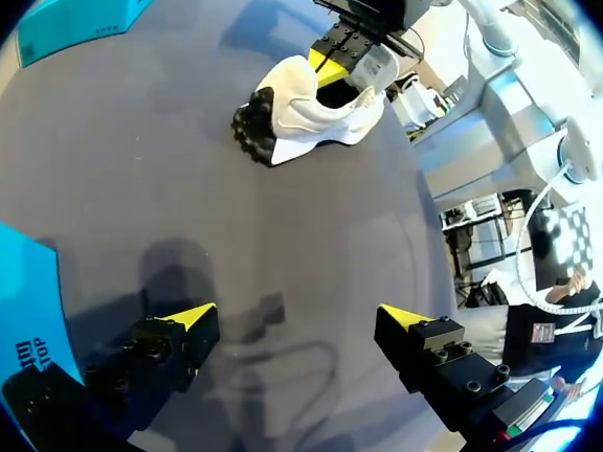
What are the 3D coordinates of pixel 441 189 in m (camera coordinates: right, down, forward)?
(0.529, -0.135, 0.710)

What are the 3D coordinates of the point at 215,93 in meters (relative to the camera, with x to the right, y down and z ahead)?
(-0.118, -0.181, 0.247)

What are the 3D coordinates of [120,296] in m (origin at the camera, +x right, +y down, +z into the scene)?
(-0.162, 0.064, 0.142)

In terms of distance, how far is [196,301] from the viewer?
0.584 feet

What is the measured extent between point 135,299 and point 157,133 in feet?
0.585

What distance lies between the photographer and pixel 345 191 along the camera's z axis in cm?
30.6

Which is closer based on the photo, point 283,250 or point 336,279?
point 283,250

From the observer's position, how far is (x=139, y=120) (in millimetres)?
187

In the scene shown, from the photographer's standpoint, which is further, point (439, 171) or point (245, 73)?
point (439, 171)

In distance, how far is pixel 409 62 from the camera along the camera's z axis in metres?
2.161

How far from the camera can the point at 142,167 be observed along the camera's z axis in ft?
0.593

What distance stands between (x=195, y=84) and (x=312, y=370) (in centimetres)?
39.4

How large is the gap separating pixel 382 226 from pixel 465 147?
554mm

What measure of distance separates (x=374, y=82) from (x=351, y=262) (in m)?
0.233

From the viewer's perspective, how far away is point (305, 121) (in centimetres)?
21.0

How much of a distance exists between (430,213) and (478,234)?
7.866ft

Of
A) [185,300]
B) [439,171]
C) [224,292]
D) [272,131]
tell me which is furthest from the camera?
[439,171]

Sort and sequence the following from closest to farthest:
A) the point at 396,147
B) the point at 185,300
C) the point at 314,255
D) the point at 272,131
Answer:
the point at 185,300, the point at 272,131, the point at 314,255, the point at 396,147

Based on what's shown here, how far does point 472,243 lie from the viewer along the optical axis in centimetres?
204.9

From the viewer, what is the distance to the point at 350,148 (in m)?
0.340

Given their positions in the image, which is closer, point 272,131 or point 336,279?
point 272,131

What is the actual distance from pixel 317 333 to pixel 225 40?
1.638 ft

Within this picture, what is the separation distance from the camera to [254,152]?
25.1cm
